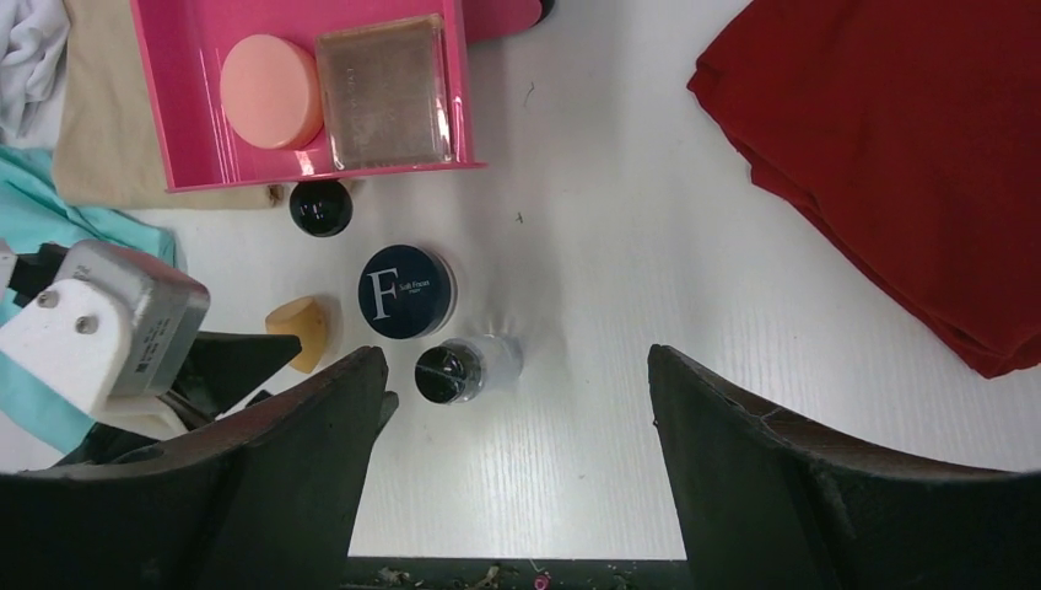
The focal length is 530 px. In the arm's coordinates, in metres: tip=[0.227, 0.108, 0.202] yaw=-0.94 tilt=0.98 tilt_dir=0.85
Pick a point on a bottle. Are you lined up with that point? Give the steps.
Bottle: at (472, 365)
Spot straight below the gripper: (613, 338)
Gap right in the picture ≈ -0.062 m
Gap up in the picture ≈ -0.012 m
Picture right, in the arm's axes = (cos(yaw), sin(yaw)) = (cos(-0.94), sin(-0.94)) = (0.590, -0.808)
Picture up, in the arm's axes = (-sin(yaw), cos(yaw)) = (0.808, 0.590)
Move = gap right × picture right + gap up × picture up = -0.062 × (0.590, -0.808) + (-0.012) × (0.808, 0.590) = (-0.046, 0.043) m
Goal = tip + move = (0.227, 0.108) + (-0.046, 0.043) = (0.181, 0.151) m
Distance to move = √((-0.046)² + 0.043²) = 0.063 m
Lined up (within 0.02 m)? 0.063 ≥ 0.02, so no
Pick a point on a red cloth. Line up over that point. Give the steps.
Red cloth: at (869, 95)
Spot straight below the gripper: (613, 338)
Gap right in the picture ≈ 0.138 m
Gap up in the picture ≈ 0.128 m
Picture right, in the arm's axes = (cos(yaw), sin(yaw)) = (cos(-0.94), sin(-0.94)) = (0.590, -0.808)
Picture up, in the arm's axes = (-sin(yaw), cos(yaw)) = (0.808, 0.590)
Move = gap right × picture right + gap up × picture up = 0.138 × (0.590, -0.808) + 0.128 × (0.808, 0.590) = (0.185, -0.036) m
Goal = tip + move = (0.227, 0.108) + (0.185, -0.036) = (0.412, 0.072) m
Distance to move = √(0.185² + (-0.036)²) = 0.188 m
Already lined up (within 0.02 m)? 0.188 ≥ 0.02, so no
